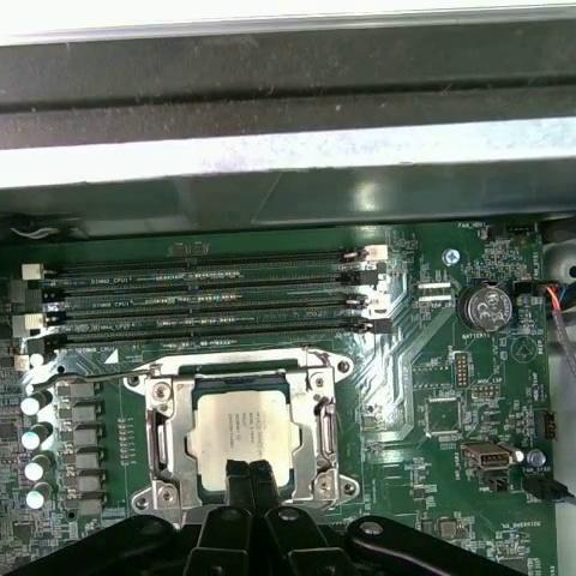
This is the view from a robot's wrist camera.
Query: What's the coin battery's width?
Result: 2.3 cm, roughly.
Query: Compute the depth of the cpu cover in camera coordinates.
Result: The depth is 20.6 cm.
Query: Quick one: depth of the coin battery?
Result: It's about 21.0 cm away.
